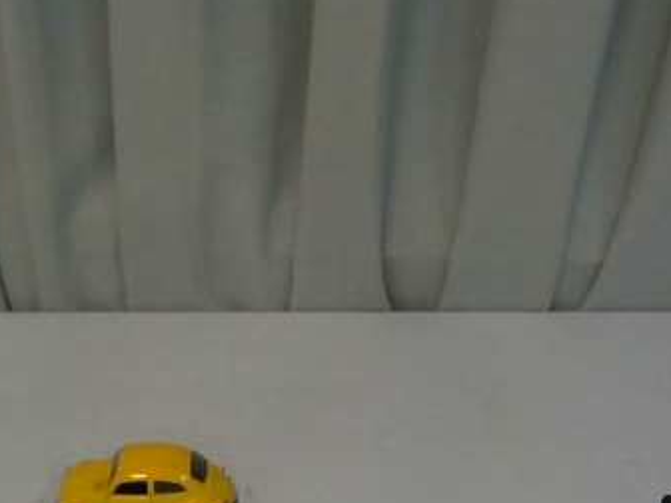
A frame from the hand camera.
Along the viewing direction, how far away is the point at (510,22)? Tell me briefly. I'd estimate 22.3 inches.
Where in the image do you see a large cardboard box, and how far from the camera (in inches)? I can't tell, because I don't see any large cardboard box.
